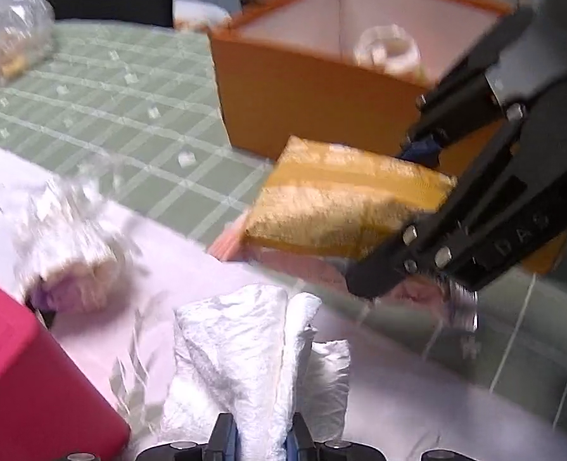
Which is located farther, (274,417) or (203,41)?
(203,41)

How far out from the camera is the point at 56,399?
18.1cm

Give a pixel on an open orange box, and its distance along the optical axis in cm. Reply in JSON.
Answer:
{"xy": [314, 86], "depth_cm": 32.3}

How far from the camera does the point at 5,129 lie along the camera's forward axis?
0.518m

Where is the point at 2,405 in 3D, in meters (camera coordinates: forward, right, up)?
(0.153, -0.111, -0.065)

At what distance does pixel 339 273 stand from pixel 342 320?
9.0cm

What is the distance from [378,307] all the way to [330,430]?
0.149 metres

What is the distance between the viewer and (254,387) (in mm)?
135

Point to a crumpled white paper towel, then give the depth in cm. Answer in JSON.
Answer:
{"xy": [251, 346], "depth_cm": 14.4}

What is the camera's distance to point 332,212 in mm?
200

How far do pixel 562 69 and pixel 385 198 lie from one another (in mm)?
92

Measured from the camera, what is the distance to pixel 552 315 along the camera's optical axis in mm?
281

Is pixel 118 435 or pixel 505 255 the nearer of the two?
pixel 505 255

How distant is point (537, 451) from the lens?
219mm

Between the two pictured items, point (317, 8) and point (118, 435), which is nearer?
point (118, 435)

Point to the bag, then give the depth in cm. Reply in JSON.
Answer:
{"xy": [339, 200], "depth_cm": 20.0}

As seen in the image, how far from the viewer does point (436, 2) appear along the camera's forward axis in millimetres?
421

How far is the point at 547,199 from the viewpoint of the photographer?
12.0 cm

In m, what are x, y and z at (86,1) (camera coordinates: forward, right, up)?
(0.789, -0.369, 0.461)

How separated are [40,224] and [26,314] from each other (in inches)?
5.69
